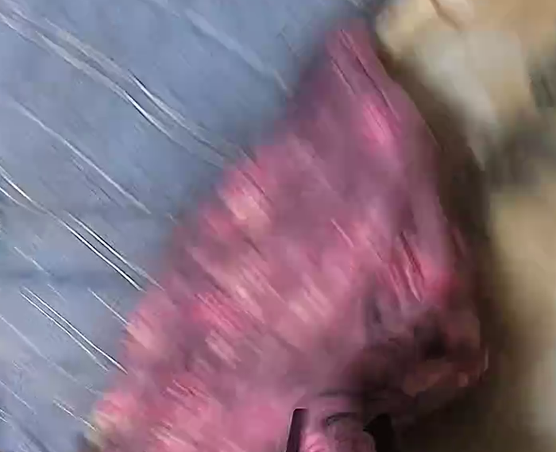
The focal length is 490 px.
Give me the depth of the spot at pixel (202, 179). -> 334mm
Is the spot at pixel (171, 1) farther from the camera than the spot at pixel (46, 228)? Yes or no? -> No
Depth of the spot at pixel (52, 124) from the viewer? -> 349mm
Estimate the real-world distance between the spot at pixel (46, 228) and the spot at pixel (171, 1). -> 213mm
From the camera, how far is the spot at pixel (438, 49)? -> 213mm
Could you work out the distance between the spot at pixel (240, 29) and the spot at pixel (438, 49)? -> 130mm
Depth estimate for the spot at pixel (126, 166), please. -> 346mm
